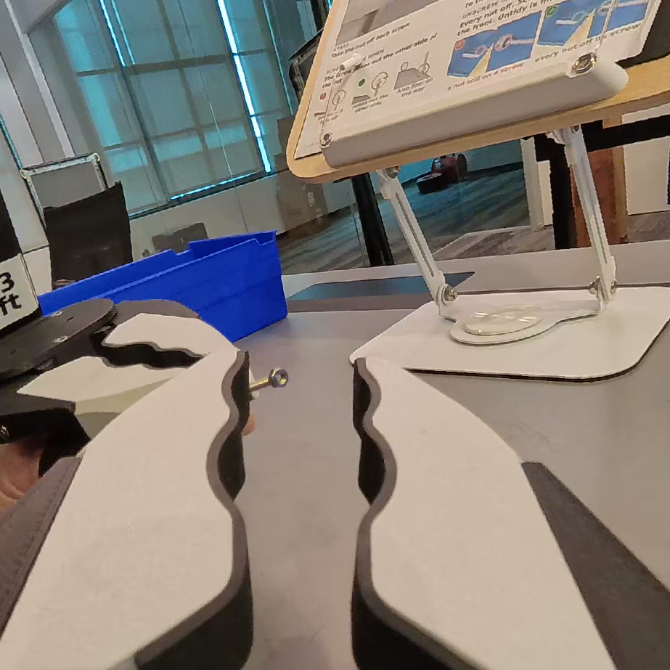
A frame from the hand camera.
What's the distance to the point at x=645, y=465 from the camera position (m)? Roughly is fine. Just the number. 0.28
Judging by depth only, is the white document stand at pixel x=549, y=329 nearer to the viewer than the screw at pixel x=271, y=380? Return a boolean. false
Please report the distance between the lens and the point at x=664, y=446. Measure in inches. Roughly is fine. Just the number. 11
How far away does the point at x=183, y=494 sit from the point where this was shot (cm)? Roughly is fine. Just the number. 8
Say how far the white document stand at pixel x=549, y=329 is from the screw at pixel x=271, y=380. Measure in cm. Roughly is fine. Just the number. 31
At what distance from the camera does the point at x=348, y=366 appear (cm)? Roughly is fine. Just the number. 51
